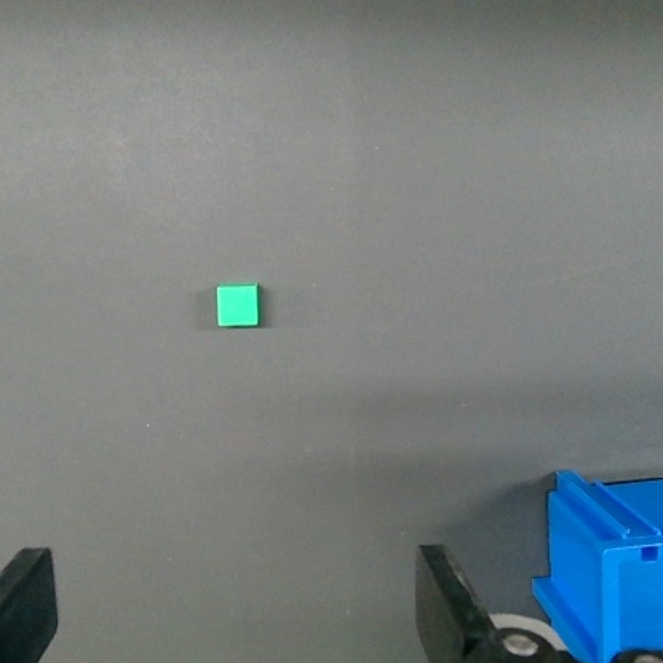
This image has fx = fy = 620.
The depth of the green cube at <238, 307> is 57.9 centimeters.
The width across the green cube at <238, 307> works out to 4.2 centimeters.
